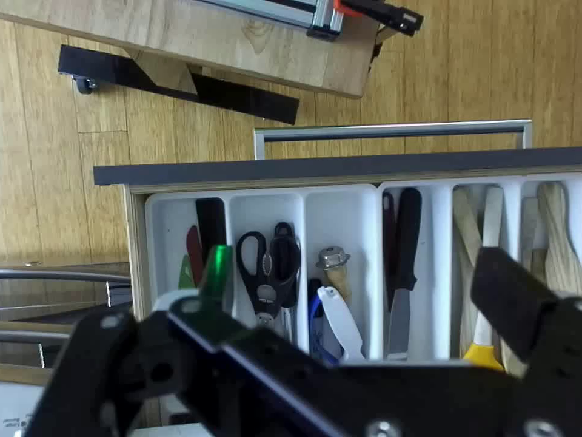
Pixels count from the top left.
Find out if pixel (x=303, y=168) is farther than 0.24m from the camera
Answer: Yes
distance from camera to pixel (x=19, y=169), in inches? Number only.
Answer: 48.3
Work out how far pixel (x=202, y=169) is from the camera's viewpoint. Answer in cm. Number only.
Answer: 49.8
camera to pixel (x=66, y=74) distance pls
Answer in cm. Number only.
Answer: 120.7
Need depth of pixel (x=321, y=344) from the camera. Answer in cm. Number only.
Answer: 61.0
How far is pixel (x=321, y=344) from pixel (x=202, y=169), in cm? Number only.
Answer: 29.1
